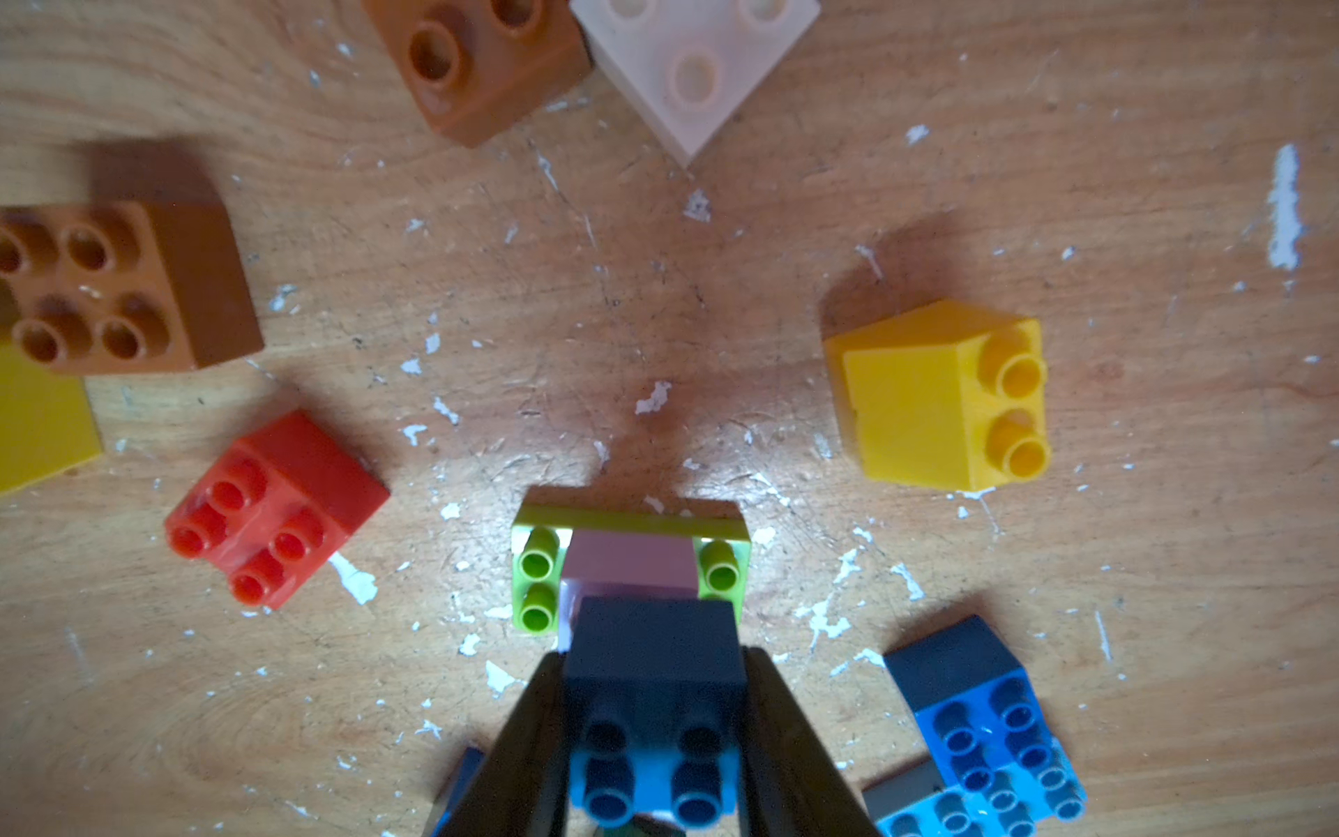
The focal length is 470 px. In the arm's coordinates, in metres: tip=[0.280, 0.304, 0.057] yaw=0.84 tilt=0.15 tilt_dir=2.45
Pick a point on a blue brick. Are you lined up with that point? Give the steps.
Blue brick: at (655, 767)
Spot straight below the gripper: (657, 675)
Gap right in the image ≈ 0.000 m
Gap up in the image ≈ 0.001 m
Image right, in the arm's axes = (cos(yaw), sin(yaw)) = (cos(0.84), sin(0.84)) = (0.667, 0.745)
Image up, in the arm's axes = (-sin(yaw), cos(yaw)) = (-0.745, 0.667)
Move = gap right × image right + gap up × image up = 0.000 × (0.667, 0.745) + 0.001 × (-0.745, 0.667) = (-0.001, 0.001) m
Goal = tip + move = (0.280, 0.304) + (-0.001, 0.001) = (0.279, 0.305) m
Distance to move = √((-0.001)² + 0.001²) = 0.001 m
Lined up (within 0.02 m)? 0.001 < 0.02, so yes
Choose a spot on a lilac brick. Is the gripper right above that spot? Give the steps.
Lilac brick: at (626, 561)
Spot straight below the gripper: (657, 675)
Gap right in the image ≈ -0.008 m
Gap up in the image ≈ 0.010 m
Image right, in the arm's axes = (cos(yaw), sin(yaw)) = (cos(0.84), sin(0.84)) = (0.667, 0.745)
Image up, in the arm's axes = (-sin(yaw), cos(yaw)) = (-0.745, 0.667)
Move = gap right × image right + gap up × image up = -0.008 × (0.667, 0.745) + 0.010 × (-0.745, 0.667) = (-0.013, 0.001) m
Goal = tip + move = (0.280, 0.304) + (-0.013, 0.001) = (0.267, 0.305) m
Distance to move = √((-0.013)² + 0.001²) = 0.013 m
Lined up (within 0.02 m)? 0.013 < 0.02, so yes
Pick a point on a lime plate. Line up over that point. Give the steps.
Lime plate: at (536, 581)
Spot straight below the gripper: (657, 675)
Gap right in the image ≈ -0.032 m
Gap up in the image ≈ -0.003 m
Image right, in the arm's axes = (cos(yaw), sin(yaw)) = (cos(0.84), sin(0.84)) = (0.667, 0.745)
Image up, in the arm's axes = (-sin(yaw), cos(yaw)) = (-0.745, 0.667)
Move = gap right × image right + gap up × image up = -0.032 × (0.667, 0.745) + (-0.003) × (-0.745, 0.667) = (-0.019, -0.026) m
Goal = tip + move = (0.280, 0.304) + (-0.019, -0.026) = (0.261, 0.278) m
Distance to move = √((-0.019)² + (-0.026)²) = 0.032 m
Lined up before the move (within 0.02 m)? 0.032 ≥ 0.02, so no
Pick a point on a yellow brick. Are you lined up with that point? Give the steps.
Yellow brick: at (942, 398)
Spot straight below the gripper: (657, 675)
Gap right in the image ≈ 0.058 m
Gap up in the image ≈ 0.049 m
Image right, in the arm's axes = (cos(yaw), sin(yaw)) = (cos(0.84), sin(0.84)) = (0.667, 0.745)
Image up, in the arm's axes = (-sin(yaw), cos(yaw)) = (-0.745, 0.667)
Move = gap right × image right + gap up × image up = 0.058 × (0.667, 0.745) + 0.049 × (-0.745, 0.667) = (0.002, 0.076) m
Goal = tip + move = (0.280, 0.304) + (0.002, 0.076) = (0.282, 0.380) m
Distance to move = √(0.002² + 0.076²) = 0.076 m
Lined up (within 0.02 m)? 0.076 ≥ 0.02, so no
